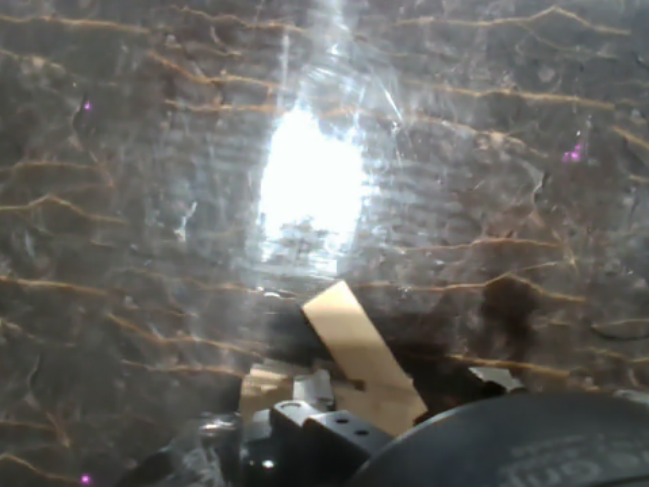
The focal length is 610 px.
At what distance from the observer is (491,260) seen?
1.124ft

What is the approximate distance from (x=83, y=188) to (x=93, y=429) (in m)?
0.135

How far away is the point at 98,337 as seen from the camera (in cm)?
33.6

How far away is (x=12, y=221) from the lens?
0.335m

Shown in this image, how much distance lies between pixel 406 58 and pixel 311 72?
53mm

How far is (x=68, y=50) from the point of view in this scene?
0.337 metres

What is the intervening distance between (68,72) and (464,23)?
0.221 m

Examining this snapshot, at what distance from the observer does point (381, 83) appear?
341 mm

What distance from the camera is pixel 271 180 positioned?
33.9 cm

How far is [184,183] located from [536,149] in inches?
7.65

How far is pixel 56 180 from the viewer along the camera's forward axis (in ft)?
1.103

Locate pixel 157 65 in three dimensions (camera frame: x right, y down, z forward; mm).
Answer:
(-93, -99, 338)

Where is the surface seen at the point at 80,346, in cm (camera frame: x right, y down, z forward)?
(-13.6, 5.8, 33.6)

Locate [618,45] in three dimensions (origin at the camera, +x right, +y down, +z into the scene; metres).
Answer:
(0.160, -0.108, 0.344)

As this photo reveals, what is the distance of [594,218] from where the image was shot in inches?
13.55

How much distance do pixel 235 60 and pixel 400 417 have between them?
0.208 meters

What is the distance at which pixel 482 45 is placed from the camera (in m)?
0.343

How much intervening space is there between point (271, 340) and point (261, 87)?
0.141 m
